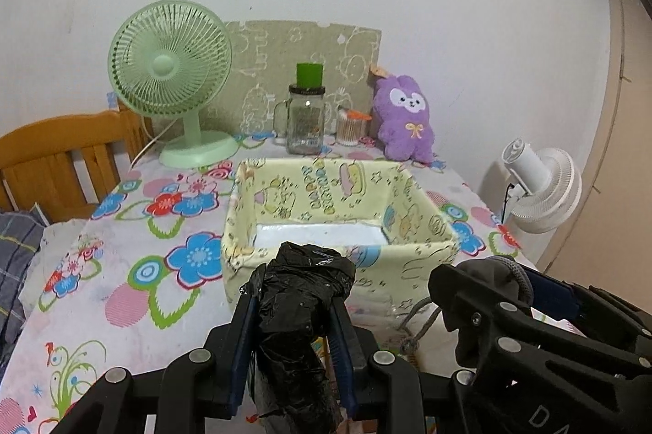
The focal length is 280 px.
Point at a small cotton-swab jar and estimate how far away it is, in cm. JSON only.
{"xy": [350, 128], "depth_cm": 59.7}
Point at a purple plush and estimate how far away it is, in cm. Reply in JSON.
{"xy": [407, 116], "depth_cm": 53.9}
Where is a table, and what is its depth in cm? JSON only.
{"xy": [139, 258], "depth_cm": 32.5}
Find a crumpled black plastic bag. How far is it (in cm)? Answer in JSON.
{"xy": [301, 331], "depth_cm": 10.1}
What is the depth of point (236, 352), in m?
0.082
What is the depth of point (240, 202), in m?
0.264
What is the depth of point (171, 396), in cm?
5.7
